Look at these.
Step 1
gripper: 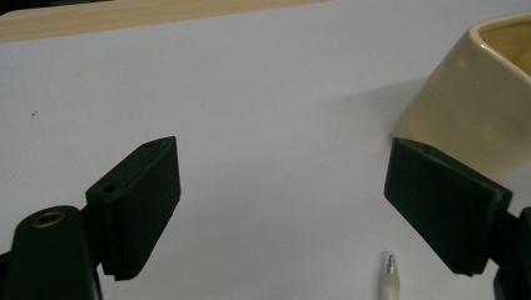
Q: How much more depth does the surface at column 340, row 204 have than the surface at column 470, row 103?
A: 4.5 centimeters.
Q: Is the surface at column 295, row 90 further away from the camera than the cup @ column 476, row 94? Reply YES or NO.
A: YES.
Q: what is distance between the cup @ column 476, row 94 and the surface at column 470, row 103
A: 0.7 centimeters.
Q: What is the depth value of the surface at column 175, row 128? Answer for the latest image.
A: 24.5 centimeters.
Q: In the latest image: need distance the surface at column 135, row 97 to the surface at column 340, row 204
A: 21.2 centimeters.
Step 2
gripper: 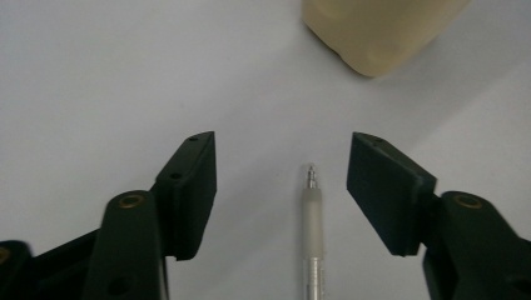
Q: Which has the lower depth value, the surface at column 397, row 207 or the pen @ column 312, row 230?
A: The surface at column 397, row 207.
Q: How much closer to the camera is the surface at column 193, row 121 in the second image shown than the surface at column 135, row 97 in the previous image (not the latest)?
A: 7.7 centimeters.
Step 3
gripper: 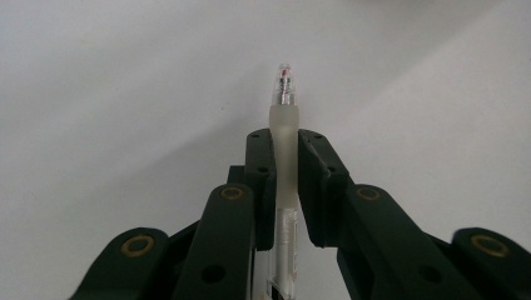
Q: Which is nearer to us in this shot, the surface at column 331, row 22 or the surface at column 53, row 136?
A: The surface at column 53, row 136.
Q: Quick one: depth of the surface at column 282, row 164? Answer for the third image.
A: 9.6 centimeters.
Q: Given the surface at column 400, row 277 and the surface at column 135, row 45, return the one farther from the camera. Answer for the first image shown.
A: The surface at column 135, row 45.
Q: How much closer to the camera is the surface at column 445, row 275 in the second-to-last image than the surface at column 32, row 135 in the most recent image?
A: 5.3 centimeters.
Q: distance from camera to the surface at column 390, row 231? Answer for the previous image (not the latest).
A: 8.4 centimeters.
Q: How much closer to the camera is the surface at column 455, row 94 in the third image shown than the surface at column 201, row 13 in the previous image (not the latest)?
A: 5.3 centimeters.
